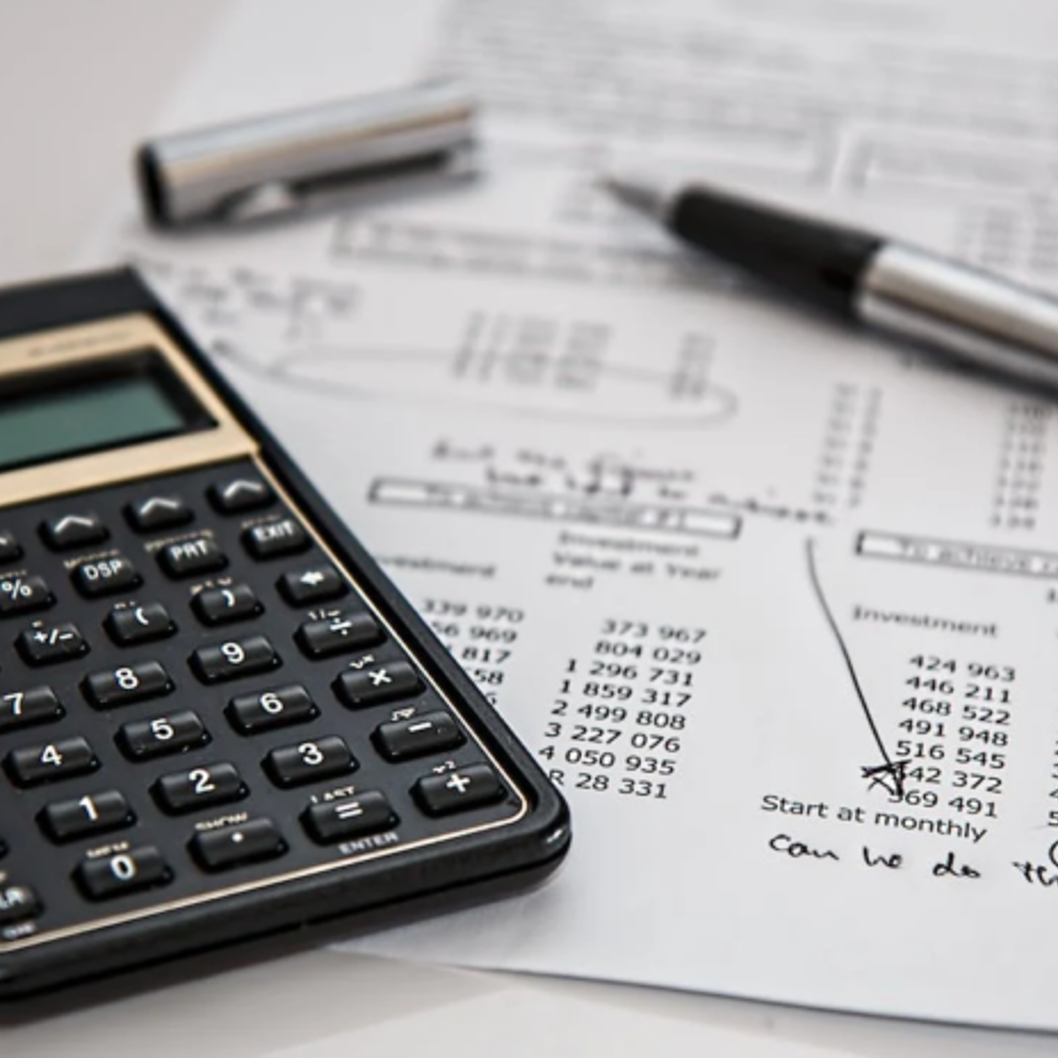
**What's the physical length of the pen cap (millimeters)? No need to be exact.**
Lengthwise, the pen cap comes in at around 59 millimetres.

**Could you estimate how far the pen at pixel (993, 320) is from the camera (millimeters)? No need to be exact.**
From where the picture was taken, the pen at pixel (993, 320) is about 501 millimetres away.

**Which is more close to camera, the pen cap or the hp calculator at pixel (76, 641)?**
Between the pen cap and the hp calculator at pixel (76, 641), the one closer to the camera is the hp calculator.

